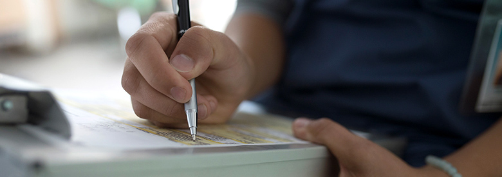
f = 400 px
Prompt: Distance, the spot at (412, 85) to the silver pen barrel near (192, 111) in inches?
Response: 10.6

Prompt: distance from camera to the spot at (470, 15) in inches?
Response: 16.6

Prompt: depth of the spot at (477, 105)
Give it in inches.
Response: 16.4

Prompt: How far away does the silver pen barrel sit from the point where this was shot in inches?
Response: 11.8

